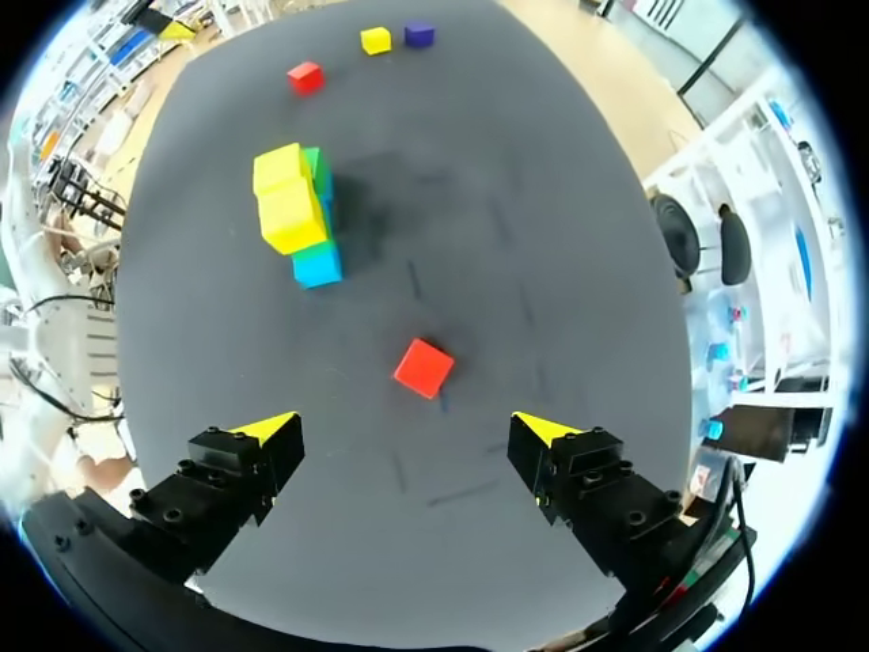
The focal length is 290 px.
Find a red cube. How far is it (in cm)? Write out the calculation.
Position in the image: (424, 370)
Opposite edges: (412, 389), (436, 348)
Span in pixels = √((436 − 412)² + (389 − 348)²) = 48 px
Real span ≈ 3.1 cm
Depth = focal length × real span ÷ span in pixels = 290 × 3.1 ÷ 48 = 18.7 cm
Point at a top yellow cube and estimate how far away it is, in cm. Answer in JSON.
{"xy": [279, 166], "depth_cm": 13.8}
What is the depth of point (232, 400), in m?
0.208
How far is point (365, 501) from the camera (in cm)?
20.0
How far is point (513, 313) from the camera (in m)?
0.220
